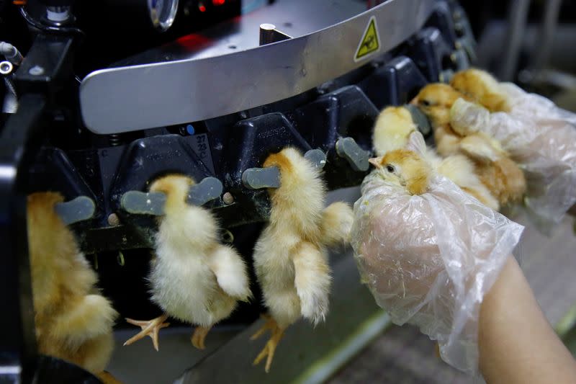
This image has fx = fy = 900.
- What depth does the camera see the fluffy baby chick located at column 297, row 247 at? Answer in a sentence.
- The range from the camera to the fluffy baby chick located at column 297, row 247 is 63.3 centimeters.
- What depth does the camera see the transparent plastic glove located at column 432, row 259 at? Answer in a sentence.
- The range from the camera to the transparent plastic glove located at column 432, row 259 is 59.8 centimeters.
- Jaw opening for the fluffy baby chick located at column 297, row 247? Answer in a sentence.
- From the image, the width of the fluffy baby chick located at column 297, row 247 is estimated at 6.2 centimeters.
- If I drew a straight line from the fluffy baby chick located at column 297, row 247 to the transparent plastic glove located at column 432, row 259, how long would it be? Answer in a sentence.
- The straight-line distance between the fluffy baby chick located at column 297, row 247 and the transparent plastic glove located at column 432, row 259 is 9.6 centimeters.
